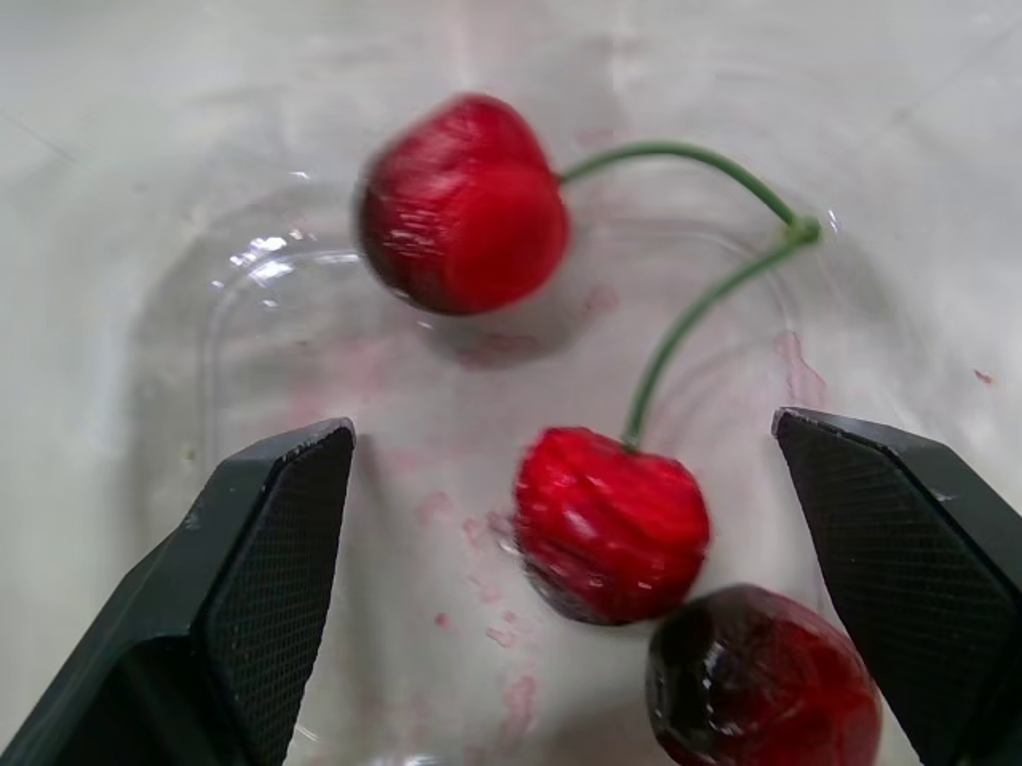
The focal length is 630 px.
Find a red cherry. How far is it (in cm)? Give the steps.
Location: (463, 216)
Opposite edges: (377, 272), (545, 160)
Size in the image = √((545 - 377)² + (272 - 160)²) = 202 px
Physical size ≈ 3.1 cm
Depth = focal length × physical size / size in the image = 630 × 3.1 / 202 = 9.7 cm
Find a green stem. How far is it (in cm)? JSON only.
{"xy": [800, 230], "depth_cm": 11.7}
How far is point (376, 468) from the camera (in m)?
0.109
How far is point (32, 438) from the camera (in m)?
0.106
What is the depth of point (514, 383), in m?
0.112
